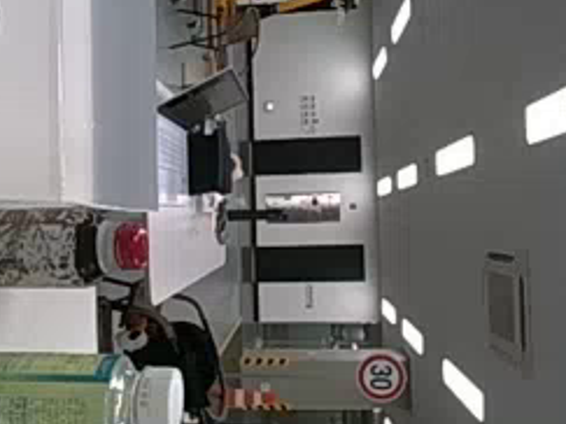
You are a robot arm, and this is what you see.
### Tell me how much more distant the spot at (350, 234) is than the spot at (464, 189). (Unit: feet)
7.5 ft

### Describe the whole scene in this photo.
The photo shows an indoor room turned on its side, with the ceiling and its bright lights toward the right. Bottles stand close to the camera on the left, and beyond them are a white table with an open laptop and some chairs. A pale wall with dark panels is in the background, near a round road sign.

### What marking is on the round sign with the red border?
It shows the number 30 in dark digits on a white background.

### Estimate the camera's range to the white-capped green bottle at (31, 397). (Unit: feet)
0.9 ft

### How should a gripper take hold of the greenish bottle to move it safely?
Around its body, keeping it upright.

